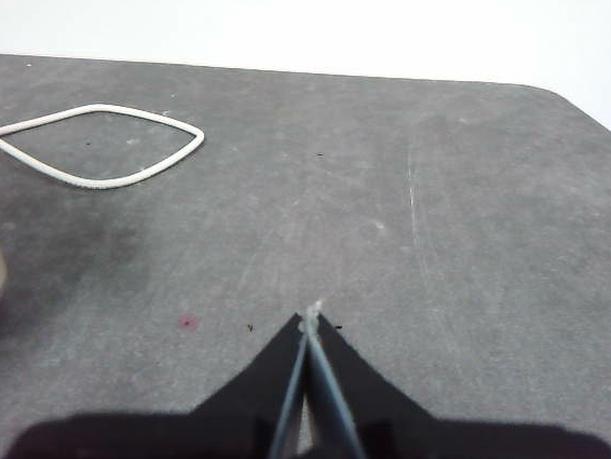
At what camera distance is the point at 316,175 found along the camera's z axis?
452 mm

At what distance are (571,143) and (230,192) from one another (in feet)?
1.33

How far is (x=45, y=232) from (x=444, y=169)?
0.35m

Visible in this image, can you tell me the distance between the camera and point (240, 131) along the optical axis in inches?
20.61

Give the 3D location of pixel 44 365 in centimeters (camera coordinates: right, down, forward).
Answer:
(-13.3, 7.0, 25.3)

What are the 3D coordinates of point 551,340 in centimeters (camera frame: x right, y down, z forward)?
(14.9, 6.8, 29.4)

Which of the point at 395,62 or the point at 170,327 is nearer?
the point at 170,327

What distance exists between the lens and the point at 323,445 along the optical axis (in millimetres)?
100

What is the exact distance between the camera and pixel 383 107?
2.034 ft

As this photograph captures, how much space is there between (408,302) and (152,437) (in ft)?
0.89

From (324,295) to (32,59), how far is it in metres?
0.60

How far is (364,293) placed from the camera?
1.043 ft

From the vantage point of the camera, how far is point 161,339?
0.27 metres

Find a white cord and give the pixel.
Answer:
(103,150)

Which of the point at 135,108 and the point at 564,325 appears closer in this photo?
the point at 564,325

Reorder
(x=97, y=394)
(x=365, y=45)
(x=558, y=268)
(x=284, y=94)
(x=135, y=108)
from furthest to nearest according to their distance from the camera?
(x=365, y=45)
(x=284, y=94)
(x=135, y=108)
(x=558, y=268)
(x=97, y=394)

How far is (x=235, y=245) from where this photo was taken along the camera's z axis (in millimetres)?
351

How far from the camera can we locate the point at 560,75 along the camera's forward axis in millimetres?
720
